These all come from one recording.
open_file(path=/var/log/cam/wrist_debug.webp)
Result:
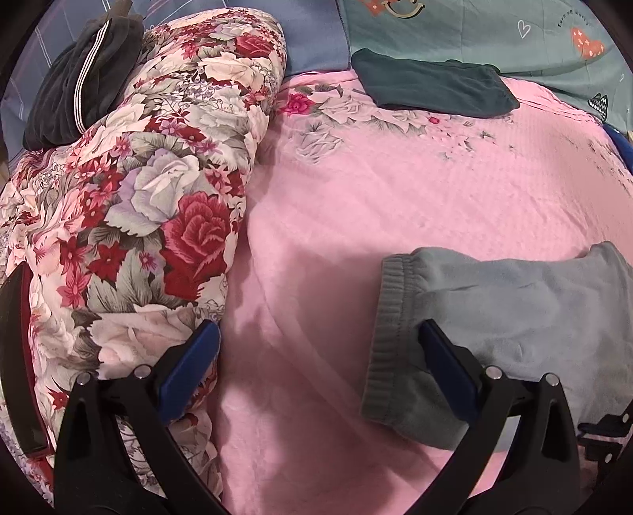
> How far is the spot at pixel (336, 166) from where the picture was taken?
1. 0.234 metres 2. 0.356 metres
1
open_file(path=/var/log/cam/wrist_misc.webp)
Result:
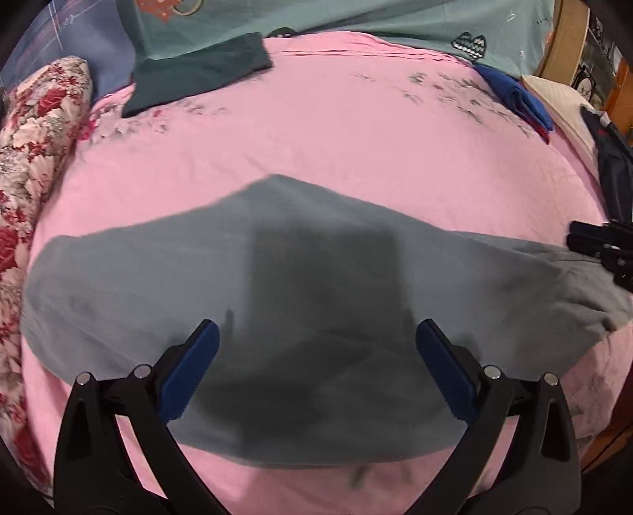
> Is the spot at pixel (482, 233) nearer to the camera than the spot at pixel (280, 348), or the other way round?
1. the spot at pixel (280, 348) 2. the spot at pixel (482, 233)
1
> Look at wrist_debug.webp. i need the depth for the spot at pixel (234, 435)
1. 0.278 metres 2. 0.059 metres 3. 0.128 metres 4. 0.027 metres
3
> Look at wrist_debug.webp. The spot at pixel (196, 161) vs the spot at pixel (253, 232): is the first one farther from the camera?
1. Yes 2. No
2
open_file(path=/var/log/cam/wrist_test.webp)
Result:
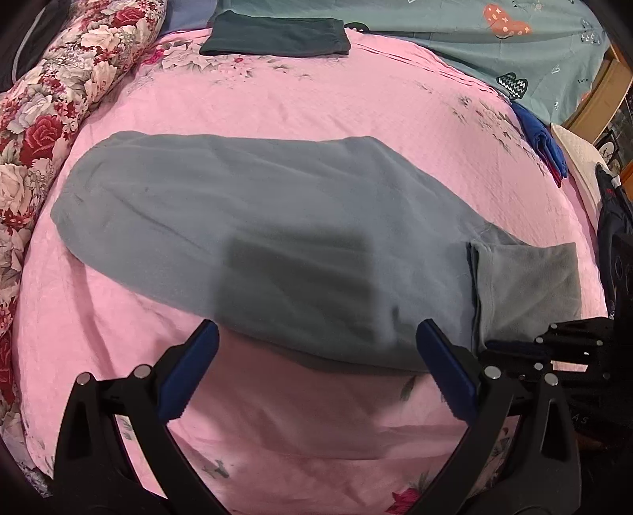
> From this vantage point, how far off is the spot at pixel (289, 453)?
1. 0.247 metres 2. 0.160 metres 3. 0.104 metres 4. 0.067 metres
3
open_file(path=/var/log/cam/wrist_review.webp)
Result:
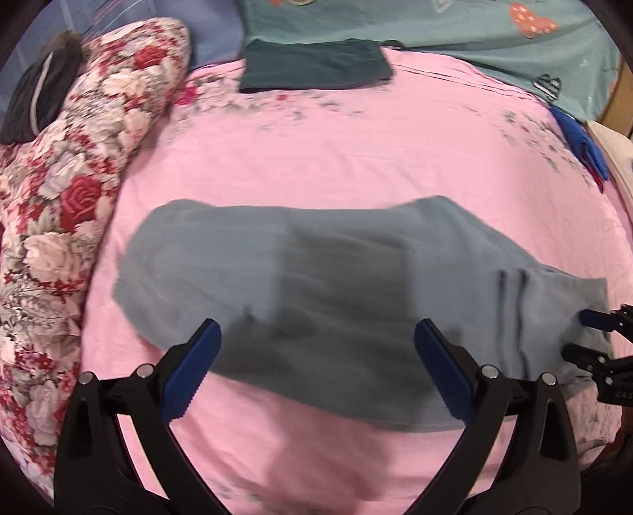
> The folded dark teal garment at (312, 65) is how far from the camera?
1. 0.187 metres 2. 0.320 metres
2
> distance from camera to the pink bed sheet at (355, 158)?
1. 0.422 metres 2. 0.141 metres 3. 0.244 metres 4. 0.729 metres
3
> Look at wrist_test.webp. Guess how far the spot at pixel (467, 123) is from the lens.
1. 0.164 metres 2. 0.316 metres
2
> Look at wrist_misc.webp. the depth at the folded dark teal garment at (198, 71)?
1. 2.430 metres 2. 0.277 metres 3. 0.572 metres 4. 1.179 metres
2
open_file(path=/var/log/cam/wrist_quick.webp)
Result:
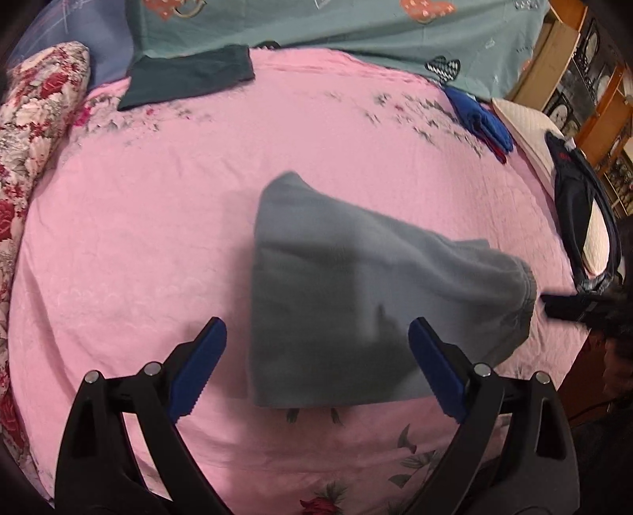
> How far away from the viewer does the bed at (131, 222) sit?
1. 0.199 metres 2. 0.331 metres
1
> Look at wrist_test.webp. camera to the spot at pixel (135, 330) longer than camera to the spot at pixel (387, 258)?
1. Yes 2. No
2
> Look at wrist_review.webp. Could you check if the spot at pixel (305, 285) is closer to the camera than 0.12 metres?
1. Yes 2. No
2
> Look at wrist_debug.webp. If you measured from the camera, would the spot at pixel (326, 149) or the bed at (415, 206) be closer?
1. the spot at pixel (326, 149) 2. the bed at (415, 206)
2
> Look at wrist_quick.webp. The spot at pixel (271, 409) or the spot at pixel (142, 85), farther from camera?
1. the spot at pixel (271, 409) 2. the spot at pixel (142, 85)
2
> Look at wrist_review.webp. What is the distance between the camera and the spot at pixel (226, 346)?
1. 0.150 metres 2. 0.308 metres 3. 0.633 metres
1
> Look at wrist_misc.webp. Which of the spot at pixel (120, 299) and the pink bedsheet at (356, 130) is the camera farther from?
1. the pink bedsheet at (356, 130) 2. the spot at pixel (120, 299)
1
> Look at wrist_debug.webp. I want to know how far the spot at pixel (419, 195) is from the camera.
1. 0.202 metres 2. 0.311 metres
1
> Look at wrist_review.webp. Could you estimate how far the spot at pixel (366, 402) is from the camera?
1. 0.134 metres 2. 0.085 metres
1
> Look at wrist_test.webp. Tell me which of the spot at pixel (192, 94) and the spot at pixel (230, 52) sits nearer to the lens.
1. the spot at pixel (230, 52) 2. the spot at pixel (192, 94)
2
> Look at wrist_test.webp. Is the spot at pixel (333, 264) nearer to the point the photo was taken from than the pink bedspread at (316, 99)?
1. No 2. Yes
2
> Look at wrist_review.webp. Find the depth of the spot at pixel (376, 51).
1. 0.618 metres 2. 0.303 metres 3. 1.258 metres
2
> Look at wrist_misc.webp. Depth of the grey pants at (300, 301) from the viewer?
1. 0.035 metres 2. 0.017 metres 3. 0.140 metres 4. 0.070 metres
3
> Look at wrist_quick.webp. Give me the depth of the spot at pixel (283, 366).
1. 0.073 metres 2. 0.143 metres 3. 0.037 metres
2
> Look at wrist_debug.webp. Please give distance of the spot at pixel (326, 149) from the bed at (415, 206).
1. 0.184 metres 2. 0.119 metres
2
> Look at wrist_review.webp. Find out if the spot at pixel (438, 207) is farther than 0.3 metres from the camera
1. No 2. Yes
1
